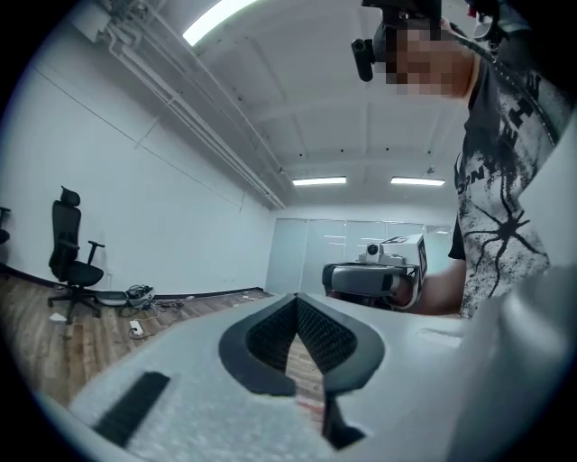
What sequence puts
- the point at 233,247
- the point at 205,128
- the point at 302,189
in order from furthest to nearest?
the point at 302,189 → the point at 233,247 → the point at 205,128

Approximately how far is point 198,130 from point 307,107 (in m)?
1.919

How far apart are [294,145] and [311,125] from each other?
70.2 cm

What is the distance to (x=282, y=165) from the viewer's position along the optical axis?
3.670m

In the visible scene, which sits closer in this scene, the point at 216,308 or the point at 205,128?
the point at 205,128

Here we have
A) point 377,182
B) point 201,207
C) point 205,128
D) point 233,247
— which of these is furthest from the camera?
point 377,182

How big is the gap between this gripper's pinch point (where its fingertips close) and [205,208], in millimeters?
2865

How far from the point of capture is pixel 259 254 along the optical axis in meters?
3.969

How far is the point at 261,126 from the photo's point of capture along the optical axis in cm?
253.5

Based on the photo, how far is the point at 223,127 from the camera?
2225mm

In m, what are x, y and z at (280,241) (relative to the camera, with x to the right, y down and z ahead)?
(-0.405, 0.391, 4.210)

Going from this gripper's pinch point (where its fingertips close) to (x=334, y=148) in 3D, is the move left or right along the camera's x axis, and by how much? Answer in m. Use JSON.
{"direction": "right", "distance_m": 0.963}

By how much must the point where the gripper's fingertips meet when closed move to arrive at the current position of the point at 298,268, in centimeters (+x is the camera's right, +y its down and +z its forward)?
(13.6, 107.2, 365.9)

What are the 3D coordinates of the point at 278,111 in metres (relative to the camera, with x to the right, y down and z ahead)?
(-0.304, -2.278, 2.139)

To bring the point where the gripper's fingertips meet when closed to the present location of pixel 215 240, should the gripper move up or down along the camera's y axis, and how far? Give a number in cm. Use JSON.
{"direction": "down", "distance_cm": 19.0}

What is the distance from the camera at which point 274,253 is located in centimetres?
416.9

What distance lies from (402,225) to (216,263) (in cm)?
465.7

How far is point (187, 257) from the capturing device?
2.050m

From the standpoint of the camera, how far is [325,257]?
11.771 feet

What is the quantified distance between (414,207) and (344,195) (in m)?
2.050

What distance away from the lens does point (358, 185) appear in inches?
149.36

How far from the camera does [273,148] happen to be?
124.57 inches

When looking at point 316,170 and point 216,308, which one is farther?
point 316,170

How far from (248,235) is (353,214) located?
2975 millimetres

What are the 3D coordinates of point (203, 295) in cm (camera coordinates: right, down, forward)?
(-181.7, 134.1, 227.4)

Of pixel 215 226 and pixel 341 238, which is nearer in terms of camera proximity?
pixel 215 226

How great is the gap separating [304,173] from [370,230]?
97.55 inches
